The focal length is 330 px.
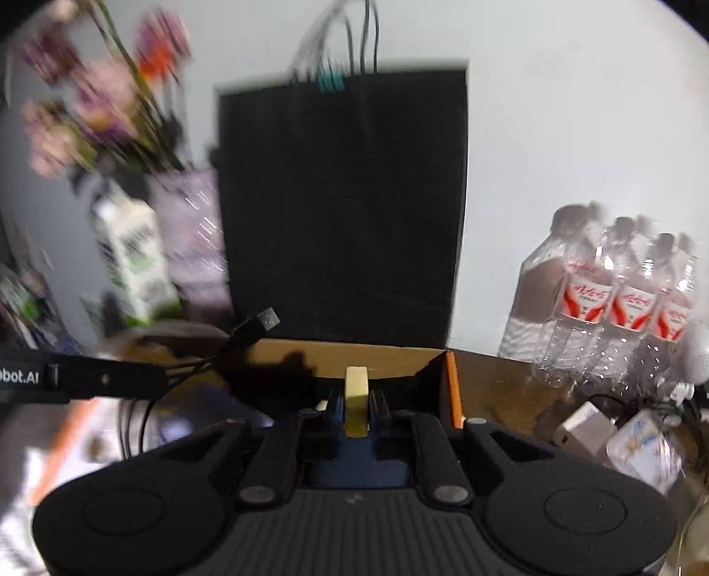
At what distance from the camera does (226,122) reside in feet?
0.86

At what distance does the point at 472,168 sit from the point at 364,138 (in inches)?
5.15

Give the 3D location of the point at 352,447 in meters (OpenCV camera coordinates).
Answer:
(-0.003, 0.089, 0.218)

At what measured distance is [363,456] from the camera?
0.21 meters

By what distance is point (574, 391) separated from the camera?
341 mm

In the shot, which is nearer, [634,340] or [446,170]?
[446,170]

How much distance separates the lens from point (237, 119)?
0.26 meters

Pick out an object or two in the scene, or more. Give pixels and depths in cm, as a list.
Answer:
- small pale-yellow block (356, 383): 12.9 cm
- black paper bag (345, 199): 26.5 cm
- orange cardboard box (390, 359): 26.9 cm
- milk carton (133, 262): 36.0 cm

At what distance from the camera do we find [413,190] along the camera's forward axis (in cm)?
23.3

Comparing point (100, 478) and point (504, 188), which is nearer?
point (100, 478)

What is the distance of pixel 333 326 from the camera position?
0.34 meters

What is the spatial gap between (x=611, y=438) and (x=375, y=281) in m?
0.26

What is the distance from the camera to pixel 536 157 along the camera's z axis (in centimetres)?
26.5

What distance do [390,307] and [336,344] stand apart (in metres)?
0.06

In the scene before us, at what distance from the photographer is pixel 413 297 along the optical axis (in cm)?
28.1

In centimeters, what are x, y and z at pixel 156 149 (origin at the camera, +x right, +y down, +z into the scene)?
(-23.0, -19.5, 29.2)

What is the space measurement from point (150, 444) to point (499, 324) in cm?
40.3

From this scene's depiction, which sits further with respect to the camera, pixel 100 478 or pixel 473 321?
pixel 473 321
